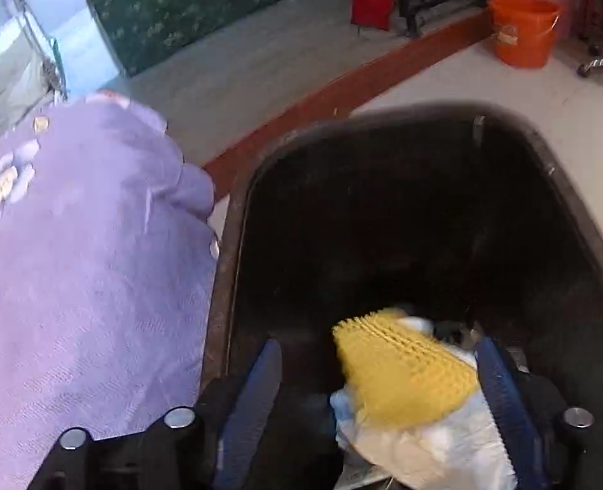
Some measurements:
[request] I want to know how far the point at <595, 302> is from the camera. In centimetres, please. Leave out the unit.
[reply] 15.2
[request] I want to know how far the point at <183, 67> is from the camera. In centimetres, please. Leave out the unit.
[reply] 185.8
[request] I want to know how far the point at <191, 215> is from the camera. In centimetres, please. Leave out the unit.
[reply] 27.3
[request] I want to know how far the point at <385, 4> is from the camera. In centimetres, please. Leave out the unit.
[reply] 137.8
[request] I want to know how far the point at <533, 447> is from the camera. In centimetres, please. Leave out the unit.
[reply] 6.0
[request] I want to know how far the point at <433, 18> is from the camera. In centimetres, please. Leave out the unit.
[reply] 140.8
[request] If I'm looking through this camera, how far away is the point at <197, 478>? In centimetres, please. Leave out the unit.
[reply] 6.7
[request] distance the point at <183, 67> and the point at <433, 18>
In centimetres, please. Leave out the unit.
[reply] 126.3
